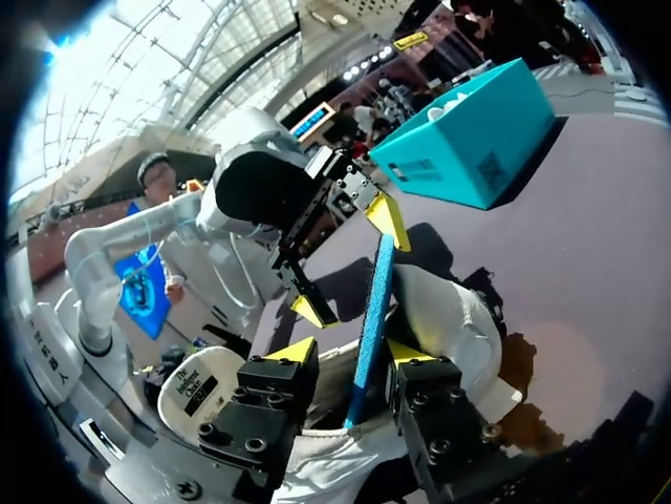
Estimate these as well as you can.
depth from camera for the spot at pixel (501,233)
Approx. 0.216 metres
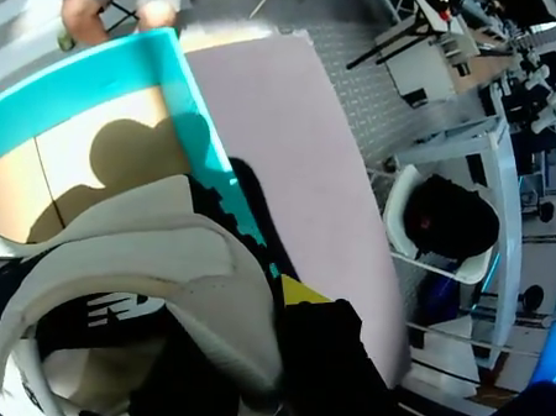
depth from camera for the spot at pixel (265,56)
Approx. 0.413 metres
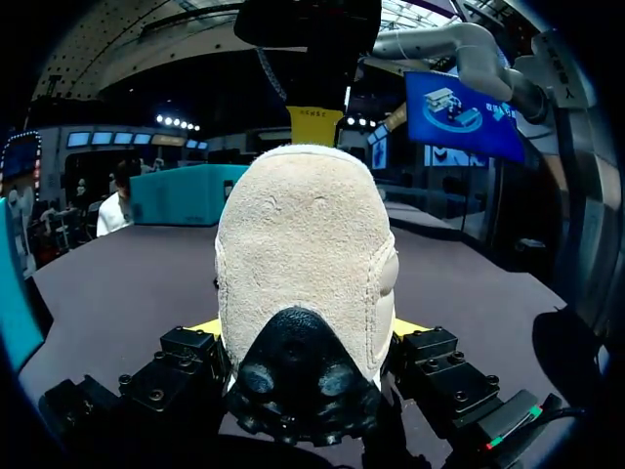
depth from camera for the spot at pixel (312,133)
Approx. 0.097 metres
